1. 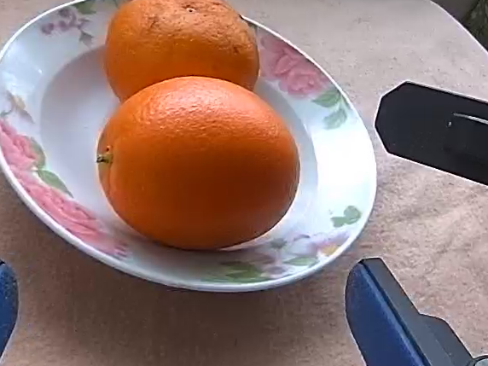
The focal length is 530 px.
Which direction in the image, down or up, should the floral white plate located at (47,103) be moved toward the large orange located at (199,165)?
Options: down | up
down
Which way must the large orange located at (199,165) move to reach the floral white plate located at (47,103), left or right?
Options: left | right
left
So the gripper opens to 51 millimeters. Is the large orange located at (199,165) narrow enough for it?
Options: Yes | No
No
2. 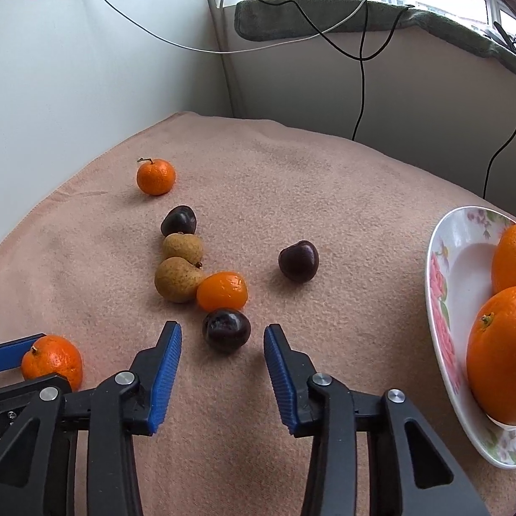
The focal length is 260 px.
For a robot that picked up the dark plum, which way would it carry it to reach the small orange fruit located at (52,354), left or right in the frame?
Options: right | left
left
